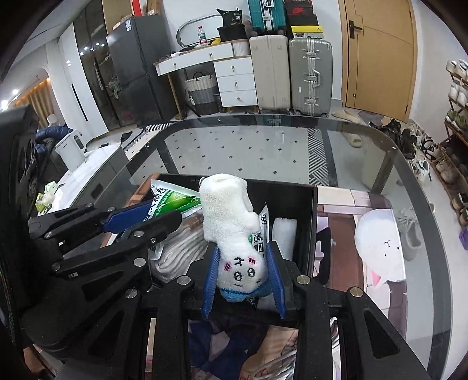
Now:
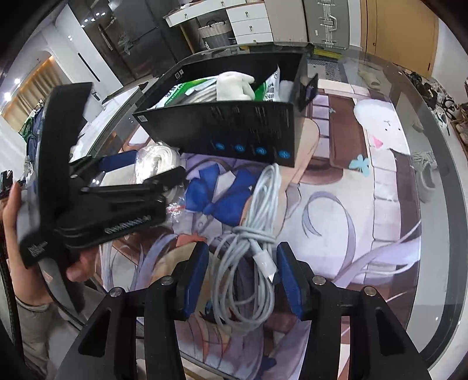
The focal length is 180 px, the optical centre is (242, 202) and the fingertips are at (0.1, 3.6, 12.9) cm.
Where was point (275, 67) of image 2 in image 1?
[262, 205]
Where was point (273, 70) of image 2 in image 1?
[260, 208]
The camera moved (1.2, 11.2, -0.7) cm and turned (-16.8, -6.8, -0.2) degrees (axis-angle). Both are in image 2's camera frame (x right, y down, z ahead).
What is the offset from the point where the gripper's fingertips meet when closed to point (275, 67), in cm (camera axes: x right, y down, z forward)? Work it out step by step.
Match in image 1: (262, 205)
Lens distortion: too large to triangulate
Depth ≈ 16.9 cm
Right of the camera ≈ 3.9 cm
Down from the camera ≈ -16.3 cm
Offset = (right, down, depth) − fingertips = (3.9, -16.3, 16.9) − (0.1, 3.6, 12.9) = (3.8, -19.9, 4.0) cm
If I closed now, would that point be between the fingertips? no
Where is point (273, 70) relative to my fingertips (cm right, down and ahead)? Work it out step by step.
Match in image 1: (260, 208)
Lens distortion: too large to triangulate
Depth ≈ 17.3 cm
Right of the camera ≈ 3.7 cm
Down from the camera ≈ -16.1 cm
Offset = (right, down, depth) − fingertips = (3.7, -16.1, 17.3) − (0.1, 3.6, 12.9) = (3.6, -19.7, 4.4) cm
If I closed now, would that point be between the fingertips? no
